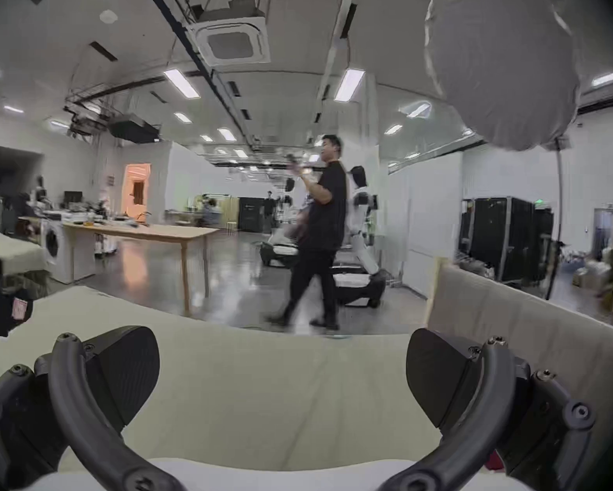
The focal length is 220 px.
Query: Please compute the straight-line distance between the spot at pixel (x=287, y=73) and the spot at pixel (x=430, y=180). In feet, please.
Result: approx. 17.7 ft
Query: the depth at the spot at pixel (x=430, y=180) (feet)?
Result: approx. 8.2 ft
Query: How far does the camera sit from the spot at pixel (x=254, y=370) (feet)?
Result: approx. 2.2 ft
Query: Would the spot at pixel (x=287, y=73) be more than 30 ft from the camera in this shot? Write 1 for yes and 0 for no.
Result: 0
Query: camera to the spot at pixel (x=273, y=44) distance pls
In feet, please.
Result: approx. 12.6 ft
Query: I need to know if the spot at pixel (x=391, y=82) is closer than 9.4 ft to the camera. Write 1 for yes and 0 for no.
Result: 0
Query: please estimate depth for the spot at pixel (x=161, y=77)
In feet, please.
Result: approx. 10.1 ft
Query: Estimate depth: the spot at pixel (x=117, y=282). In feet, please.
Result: approx. 6.9 ft
